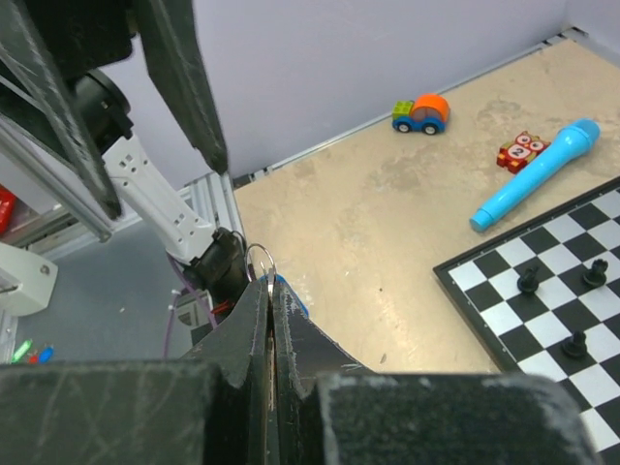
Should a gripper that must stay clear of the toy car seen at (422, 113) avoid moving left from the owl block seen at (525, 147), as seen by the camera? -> Yes
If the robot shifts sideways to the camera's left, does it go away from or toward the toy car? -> Away from
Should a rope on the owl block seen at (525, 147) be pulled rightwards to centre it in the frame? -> No
